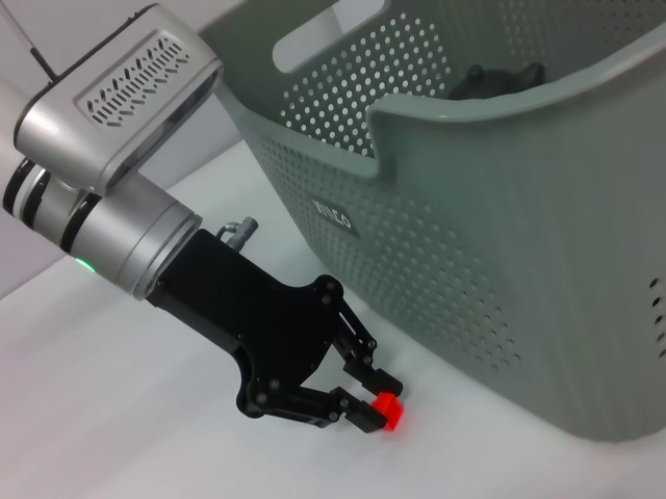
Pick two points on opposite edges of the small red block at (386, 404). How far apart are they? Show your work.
Physical size ≈ 2.1 cm
Edge pixels: (380, 392), (397, 426)
Apparent size = √((397 − 380)² + (426 − 392)²) = 38 px
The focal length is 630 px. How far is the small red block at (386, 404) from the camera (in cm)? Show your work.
Depth = focal length × physical size ÷ apparent size = 630 × 2.1 ÷ 38 = 34.8 cm
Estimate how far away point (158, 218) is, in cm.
29.8
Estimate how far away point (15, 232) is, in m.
0.695
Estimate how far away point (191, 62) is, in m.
0.282
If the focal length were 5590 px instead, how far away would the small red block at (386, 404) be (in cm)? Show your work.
Depth = focal length × physical size ÷ apparent size = 5590 × 2.1 ÷ 38 = 308.9 cm
